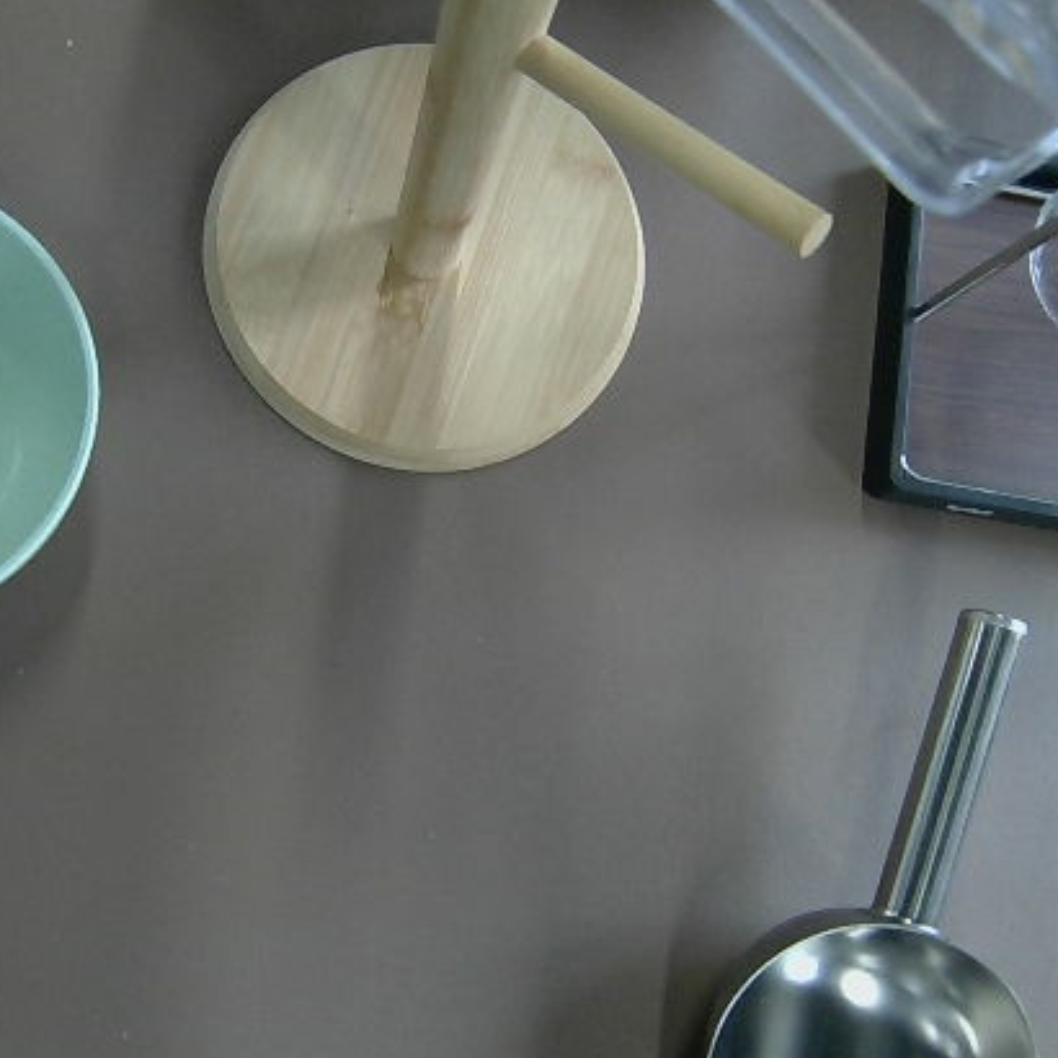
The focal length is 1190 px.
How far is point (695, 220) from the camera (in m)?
0.424
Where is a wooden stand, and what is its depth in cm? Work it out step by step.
Location: (421, 246)
Opposite edges: (328, 65), (608, 376)
Size in the image = sqrt((608 - 328)^2 + (376 - 65)^2) = 418 px
Physical size ≈ 14.3 cm
Depth = focal length * physical size / size in the image = 1190 * 14.3 / 418 = 40.7 cm
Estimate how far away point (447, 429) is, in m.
0.391
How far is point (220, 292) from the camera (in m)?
0.392
